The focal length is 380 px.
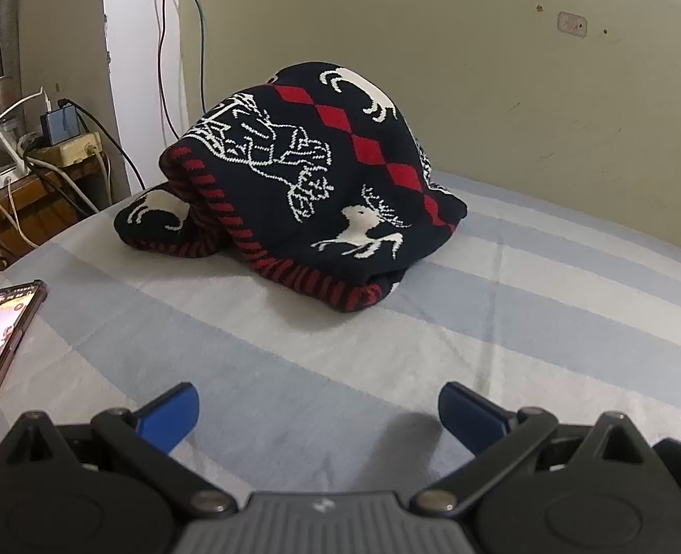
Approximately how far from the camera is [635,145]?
308 mm

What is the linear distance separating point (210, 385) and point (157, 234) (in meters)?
0.139

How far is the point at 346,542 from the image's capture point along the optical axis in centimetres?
4.9

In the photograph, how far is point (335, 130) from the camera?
0.234 meters

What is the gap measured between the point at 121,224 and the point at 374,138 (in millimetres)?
189

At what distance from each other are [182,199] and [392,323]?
0.142 m

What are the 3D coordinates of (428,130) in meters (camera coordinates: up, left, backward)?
(0.166, -0.101, -0.404)

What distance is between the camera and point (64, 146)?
38.8cm

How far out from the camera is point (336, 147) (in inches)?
9.19

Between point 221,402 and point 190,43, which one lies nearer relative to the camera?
point 221,402

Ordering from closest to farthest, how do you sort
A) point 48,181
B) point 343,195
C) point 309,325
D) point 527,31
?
point 309,325, point 343,195, point 527,31, point 48,181

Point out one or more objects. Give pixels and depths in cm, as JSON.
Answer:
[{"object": "dark knitted sweater", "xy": [309, 186], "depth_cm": 22.6}, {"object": "power strip", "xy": [62, 150], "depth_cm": 38.7}, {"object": "striped bed", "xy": [545, 335], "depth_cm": 17.6}]

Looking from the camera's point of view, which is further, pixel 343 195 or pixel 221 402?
pixel 343 195

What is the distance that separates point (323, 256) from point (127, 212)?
0.161m

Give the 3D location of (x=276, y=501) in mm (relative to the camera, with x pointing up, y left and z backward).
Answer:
(-39, 11, -58)

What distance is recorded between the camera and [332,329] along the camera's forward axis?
7.00 inches

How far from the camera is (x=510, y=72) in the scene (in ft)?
1.102

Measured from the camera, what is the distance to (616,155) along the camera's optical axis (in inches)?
12.76
